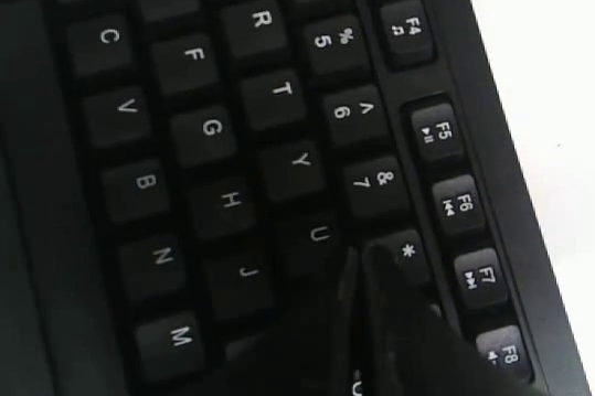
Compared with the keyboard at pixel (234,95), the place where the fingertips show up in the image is lower.
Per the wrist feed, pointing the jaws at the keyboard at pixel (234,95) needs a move up.
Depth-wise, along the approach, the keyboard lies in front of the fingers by 1.3 inches.
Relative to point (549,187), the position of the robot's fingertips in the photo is lower.
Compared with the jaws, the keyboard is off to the left.
